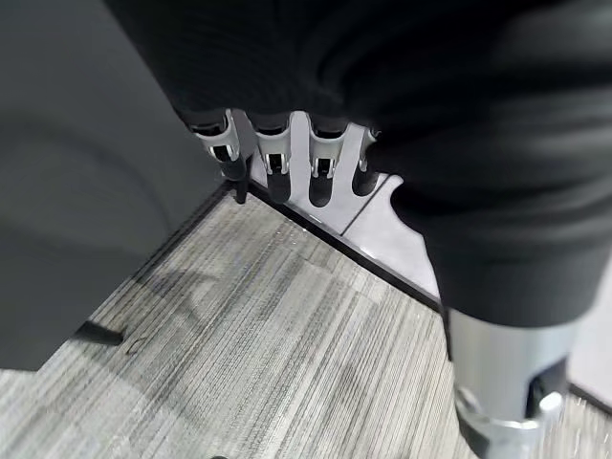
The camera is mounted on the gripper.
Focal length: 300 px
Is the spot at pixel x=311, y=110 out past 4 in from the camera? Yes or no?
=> no
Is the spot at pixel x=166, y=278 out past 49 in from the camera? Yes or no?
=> no
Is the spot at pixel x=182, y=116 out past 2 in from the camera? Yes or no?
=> yes
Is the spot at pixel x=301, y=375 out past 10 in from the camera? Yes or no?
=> yes
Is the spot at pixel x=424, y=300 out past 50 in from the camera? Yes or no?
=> no
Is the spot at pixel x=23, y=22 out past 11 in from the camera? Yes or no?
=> no
